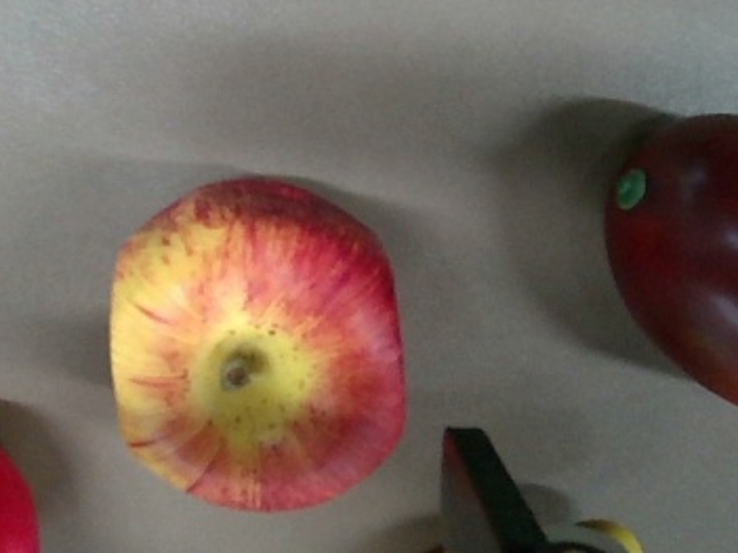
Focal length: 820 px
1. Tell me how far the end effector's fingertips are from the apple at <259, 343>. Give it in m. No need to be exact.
0.03
